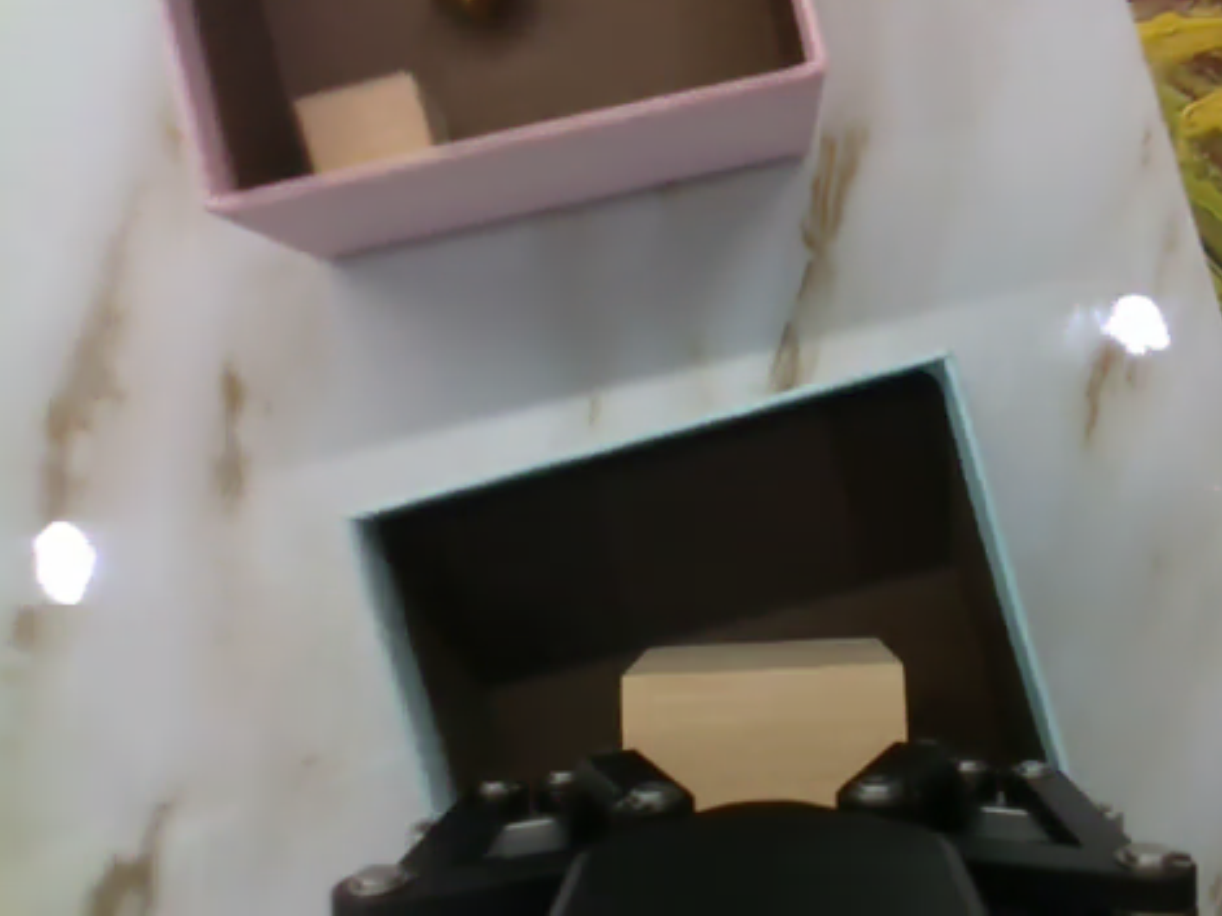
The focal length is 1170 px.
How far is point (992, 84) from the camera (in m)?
0.341
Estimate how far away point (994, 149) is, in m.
0.341
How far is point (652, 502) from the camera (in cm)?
33.5
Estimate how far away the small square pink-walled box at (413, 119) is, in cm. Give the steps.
Physical span ≈ 14.8 cm
Edge pixels: (185, 119), (815, 119)
Span in the image = 815 - 185 = 630 px
Depth = focal length · physical span / span in the image = 1170 · 14.8 / 630 = 27.5 cm
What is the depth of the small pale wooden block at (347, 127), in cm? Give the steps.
Physical span ≈ 3.2 cm
Edge pixels: (305, 138), (426, 107)
Span in the image = √((426 - 305)² + (138 - 107)²) = 125 px
Depth = focal length · physical span / span in the image = 1170 · 3.2 / 125 = 30.0 cm
